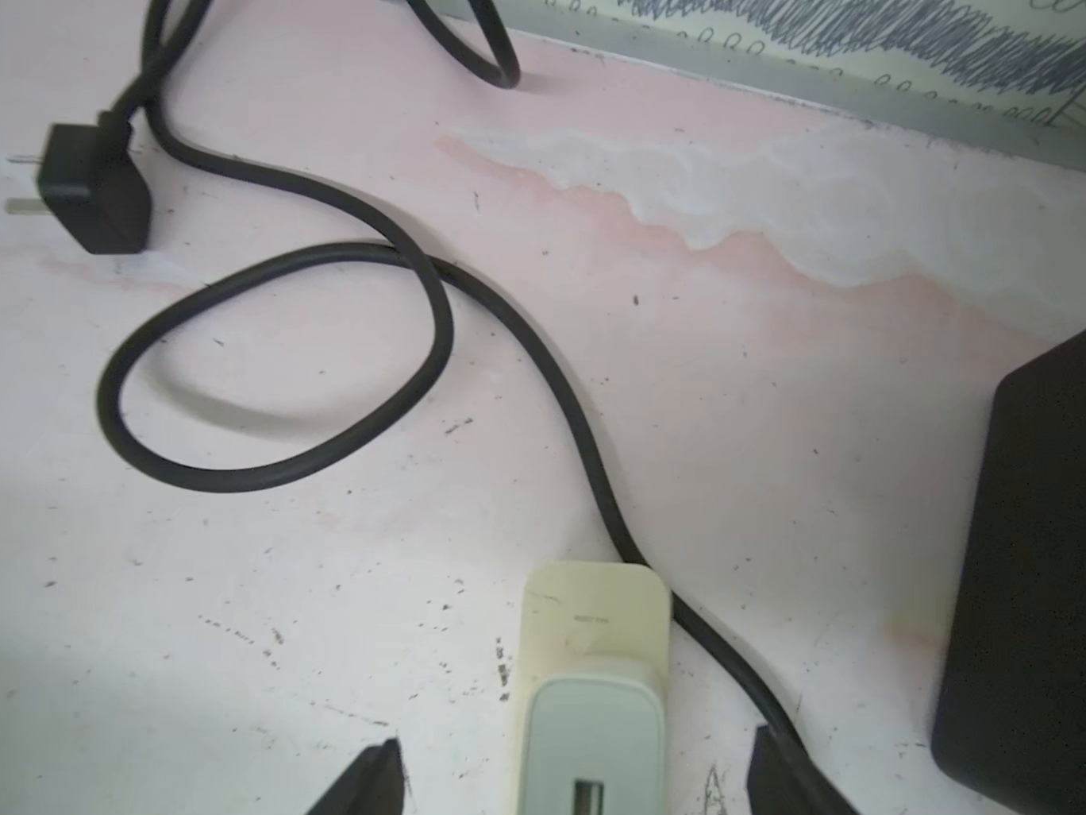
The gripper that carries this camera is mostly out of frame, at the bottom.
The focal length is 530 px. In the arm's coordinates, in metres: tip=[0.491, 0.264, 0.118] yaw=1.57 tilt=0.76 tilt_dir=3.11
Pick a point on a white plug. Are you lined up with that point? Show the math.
White plug: at (594, 808)
Spot straight below the gripper: (574, 770)
Offset right in the picture ≈ 0.004 m
Offset up in the picture ≈ -0.006 m
Picture right, in the arm's axes = (cos(yaw), sin(yaw)) = (cos(1.57), sin(1.57)) = (0.001, 1.000)
Picture up, in the arm's axes = (-sin(yaw), cos(yaw)) = (-1.000, 0.001)
Move = offset right × picture right + offset up × picture up = 0.004 × (0.001, 1.000) + (-0.006) × (-1.000, 0.001) = (0.006, 0.004) m
Target = tip + move = (0.491, 0.264) + (0.006, 0.004) = (0.497, 0.268) m
Length of the move = √(0.006² + 0.004²) = 0.007 m
Lined up (within 0.02 m)? 0.007 < 0.02, so yes
